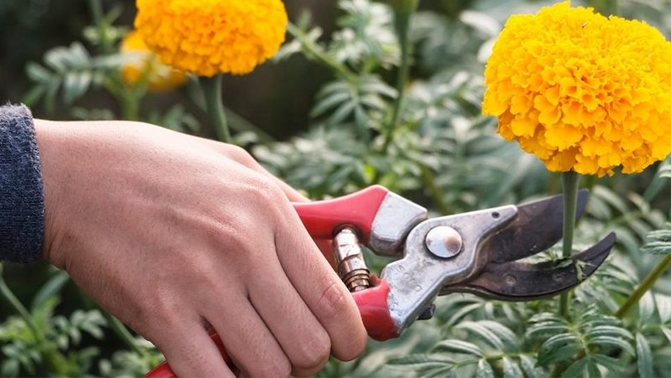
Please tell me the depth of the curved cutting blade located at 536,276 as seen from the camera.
0.579 metres from the camera.
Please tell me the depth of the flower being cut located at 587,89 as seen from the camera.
0.517 metres from the camera.
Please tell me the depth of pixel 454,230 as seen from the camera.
0.583 metres from the camera.
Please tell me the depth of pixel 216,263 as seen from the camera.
0.527 metres from the camera.
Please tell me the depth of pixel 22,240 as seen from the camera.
0.560 metres from the camera.
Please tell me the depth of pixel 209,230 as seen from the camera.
0.530 metres from the camera.
